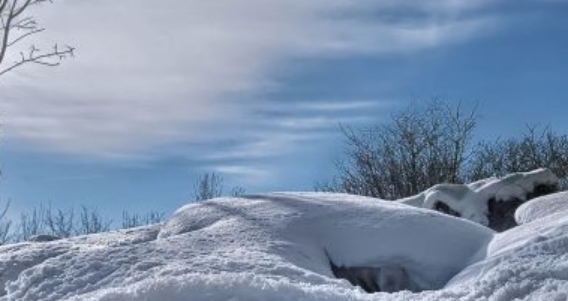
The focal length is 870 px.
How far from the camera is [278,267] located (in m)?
3.21

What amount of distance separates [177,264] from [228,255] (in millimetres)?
236

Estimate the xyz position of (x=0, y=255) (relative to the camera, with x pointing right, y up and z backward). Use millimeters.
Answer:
(-1431, -531, -4243)

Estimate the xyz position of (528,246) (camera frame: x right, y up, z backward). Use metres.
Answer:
(0.74, -0.30, -2.80)

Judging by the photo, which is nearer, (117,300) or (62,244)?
(117,300)

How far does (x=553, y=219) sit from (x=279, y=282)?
1.76 m

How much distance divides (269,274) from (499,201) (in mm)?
4621

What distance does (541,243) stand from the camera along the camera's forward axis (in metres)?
2.73

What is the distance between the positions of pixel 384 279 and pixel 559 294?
200cm

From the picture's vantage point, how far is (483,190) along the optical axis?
740 cm

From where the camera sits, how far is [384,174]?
61.5ft

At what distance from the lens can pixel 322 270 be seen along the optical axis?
3.70 metres

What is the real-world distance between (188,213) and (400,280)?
116cm

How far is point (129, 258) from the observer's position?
3514mm

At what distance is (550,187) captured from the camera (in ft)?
24.7

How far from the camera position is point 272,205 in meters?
4.44

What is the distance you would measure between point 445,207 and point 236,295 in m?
5.35

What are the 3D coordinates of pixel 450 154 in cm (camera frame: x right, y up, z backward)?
(335, -10, -1849)

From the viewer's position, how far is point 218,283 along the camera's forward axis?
7.51ft
